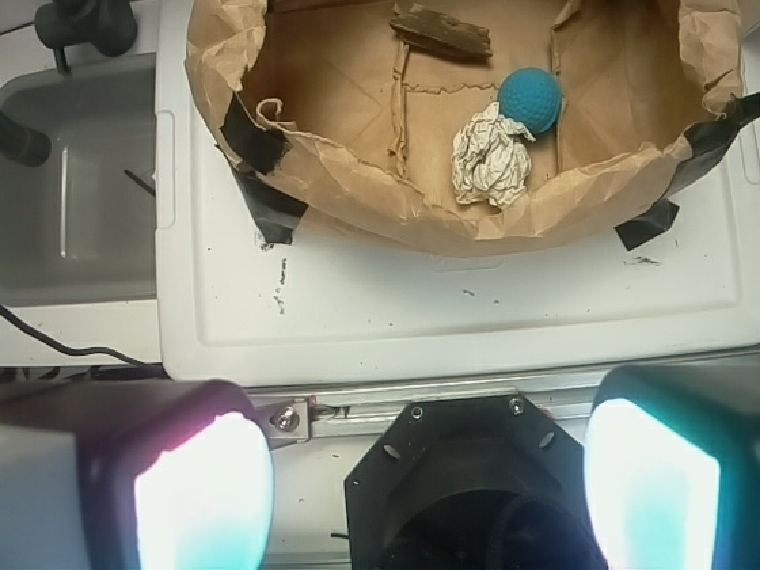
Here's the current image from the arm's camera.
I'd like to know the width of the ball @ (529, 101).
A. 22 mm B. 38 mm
B
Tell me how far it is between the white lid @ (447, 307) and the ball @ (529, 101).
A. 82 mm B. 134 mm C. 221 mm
B
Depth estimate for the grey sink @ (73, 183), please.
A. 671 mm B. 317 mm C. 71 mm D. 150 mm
B
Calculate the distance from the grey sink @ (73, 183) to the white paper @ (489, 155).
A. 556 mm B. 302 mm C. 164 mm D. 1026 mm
B
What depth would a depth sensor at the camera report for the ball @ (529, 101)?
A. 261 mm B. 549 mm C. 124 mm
A
